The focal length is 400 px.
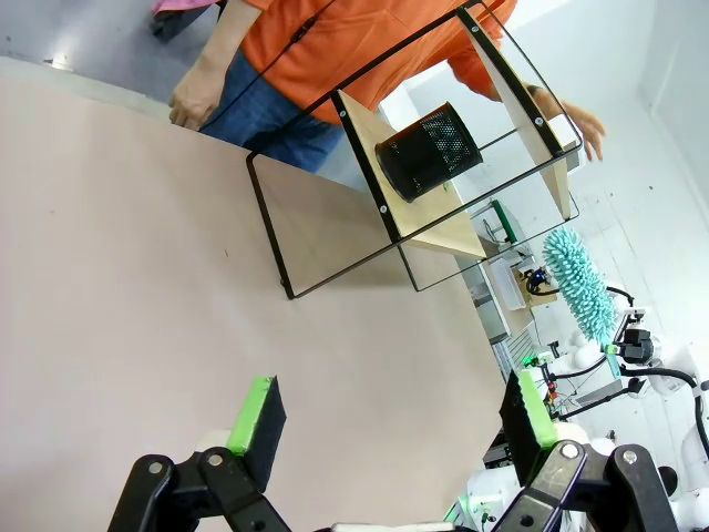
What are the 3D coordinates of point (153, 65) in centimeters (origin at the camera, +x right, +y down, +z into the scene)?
(-85.4, -87.5, 139.7)

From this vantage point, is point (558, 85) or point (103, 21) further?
point (558, 85)

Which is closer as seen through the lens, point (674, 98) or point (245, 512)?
point (245, 512)

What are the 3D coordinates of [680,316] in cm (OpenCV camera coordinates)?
(334.3, 45.5, 312.0)

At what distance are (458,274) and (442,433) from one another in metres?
0.578

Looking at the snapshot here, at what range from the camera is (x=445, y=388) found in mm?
736

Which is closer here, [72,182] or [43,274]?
[43,274]

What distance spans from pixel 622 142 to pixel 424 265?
4.030m

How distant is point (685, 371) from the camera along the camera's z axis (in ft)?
2.560

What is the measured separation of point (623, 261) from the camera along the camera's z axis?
138.57 inches

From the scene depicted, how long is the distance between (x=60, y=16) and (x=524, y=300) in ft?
9.623

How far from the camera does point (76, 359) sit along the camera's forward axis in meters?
0.239

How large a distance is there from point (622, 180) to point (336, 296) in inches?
167.66

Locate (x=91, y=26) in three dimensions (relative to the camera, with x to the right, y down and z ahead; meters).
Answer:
(-1.064, -0.994, 1.145)

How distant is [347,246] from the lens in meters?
0.651

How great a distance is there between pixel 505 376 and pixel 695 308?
284.2cm

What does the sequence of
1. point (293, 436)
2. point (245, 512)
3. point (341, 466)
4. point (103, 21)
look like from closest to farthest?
point (245, 512)
point (293, 436)
point (341, 466)
point (103, 21)

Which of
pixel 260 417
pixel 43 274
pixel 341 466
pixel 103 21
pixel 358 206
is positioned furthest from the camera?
pixel 103 21

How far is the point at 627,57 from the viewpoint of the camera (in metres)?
2.725

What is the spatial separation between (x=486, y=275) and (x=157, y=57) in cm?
198.7

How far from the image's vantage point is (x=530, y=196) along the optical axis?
3727 mm

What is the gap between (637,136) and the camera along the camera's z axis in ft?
11.214

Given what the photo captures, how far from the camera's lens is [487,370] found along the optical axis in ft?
3.258
